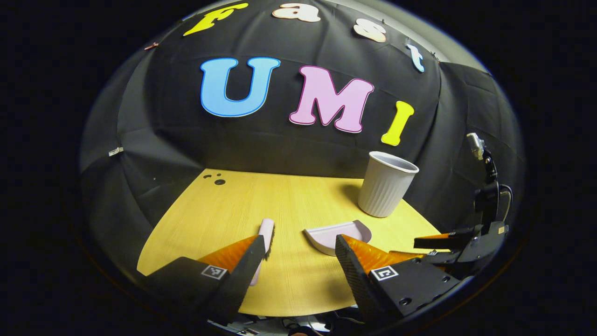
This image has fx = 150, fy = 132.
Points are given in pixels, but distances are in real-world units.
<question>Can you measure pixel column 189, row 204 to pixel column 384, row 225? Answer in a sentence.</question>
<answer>The estimated distance from pixel column 384, row 225 to pixel column 189, row 204 is 0.771 m.</answer>
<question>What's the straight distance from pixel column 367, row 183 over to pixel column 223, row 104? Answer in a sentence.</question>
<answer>The straight-line distance between pixel column 367, row 183 and pixel column 223, row 104 is 0.672 m.</answer>
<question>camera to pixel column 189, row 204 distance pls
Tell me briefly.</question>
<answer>The depth of pixel column 189, row 204 is 0.455 m.</answer>
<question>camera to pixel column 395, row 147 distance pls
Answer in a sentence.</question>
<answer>Measured from the camera, pixel column 395, row 147 is 0.688 m away.</answer>
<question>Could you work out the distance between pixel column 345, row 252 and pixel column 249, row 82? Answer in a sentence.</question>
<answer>The real-world distance between pixel column 345, row 252 and pixel column 249, row 82 is approximately 0.610 m.</answer>
